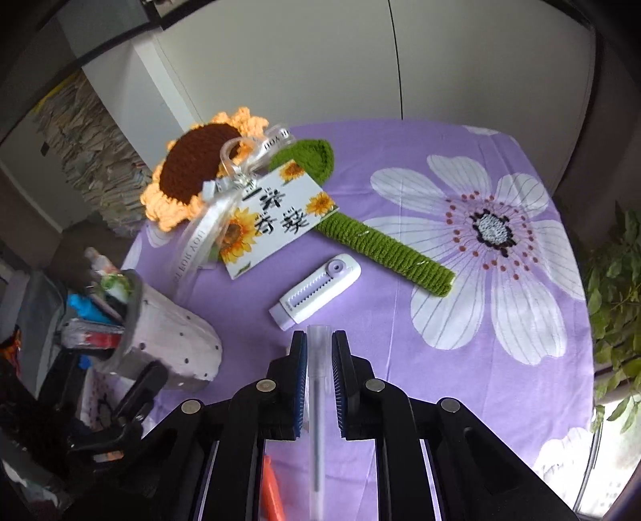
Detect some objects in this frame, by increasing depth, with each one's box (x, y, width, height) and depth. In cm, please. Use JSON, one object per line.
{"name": "polka dot pen holder", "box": [94, 270, 128, 122], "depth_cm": 12.7}
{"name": "white ribbon", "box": [171, 125, 125, 169], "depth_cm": 20.0}
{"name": "sunflower greeting card", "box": [220, 160, 118, 119], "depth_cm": 21.8}
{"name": "crochet sunflower", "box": [140, 107, 128, 125], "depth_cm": 26.2}
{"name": "polka dot pen holder", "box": [270, 140, 185, 157], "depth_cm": 26.9}

